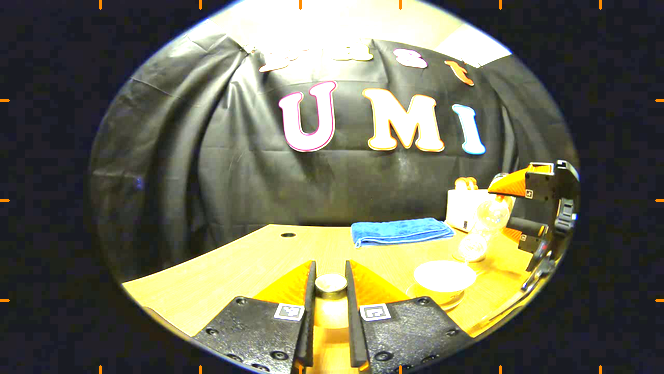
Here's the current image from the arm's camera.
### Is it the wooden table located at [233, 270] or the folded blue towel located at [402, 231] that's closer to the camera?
The wooden table

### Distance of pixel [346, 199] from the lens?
Around 64.7 cm

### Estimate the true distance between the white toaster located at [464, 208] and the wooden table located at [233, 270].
Around 68.4 cm

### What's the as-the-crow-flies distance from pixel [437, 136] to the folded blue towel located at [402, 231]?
Around 46.9 cm

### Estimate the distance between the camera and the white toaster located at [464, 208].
Around 43.3 cm

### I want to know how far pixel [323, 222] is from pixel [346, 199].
Around 14.1 cm

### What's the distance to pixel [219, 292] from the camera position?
Around 16.4 cm

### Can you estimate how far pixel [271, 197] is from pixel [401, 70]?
Around 94.4 cm

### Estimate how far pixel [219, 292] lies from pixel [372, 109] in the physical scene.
Around 78.8 cm

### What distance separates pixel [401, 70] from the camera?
Around 57.5 cm

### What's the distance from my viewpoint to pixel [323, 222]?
Around 66.6 cm

